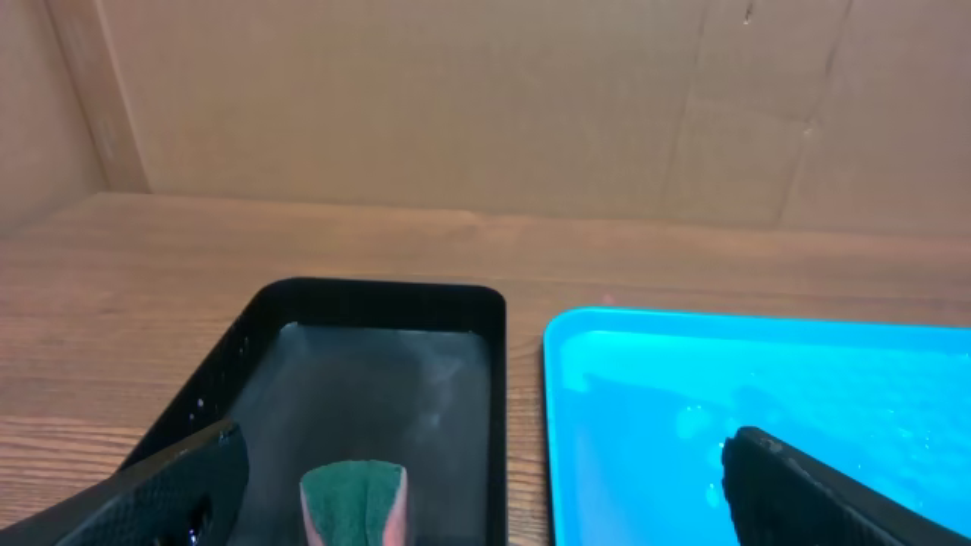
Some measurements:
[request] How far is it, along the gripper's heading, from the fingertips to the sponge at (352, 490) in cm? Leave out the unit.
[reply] 9.6
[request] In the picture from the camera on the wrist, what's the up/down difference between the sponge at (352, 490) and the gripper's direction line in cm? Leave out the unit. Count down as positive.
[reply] 12.6
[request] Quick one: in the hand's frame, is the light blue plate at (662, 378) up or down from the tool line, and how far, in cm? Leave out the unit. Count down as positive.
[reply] 15.4
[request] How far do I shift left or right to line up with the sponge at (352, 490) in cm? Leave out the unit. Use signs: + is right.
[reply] -6.5
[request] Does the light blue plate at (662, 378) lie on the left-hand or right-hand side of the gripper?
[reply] right
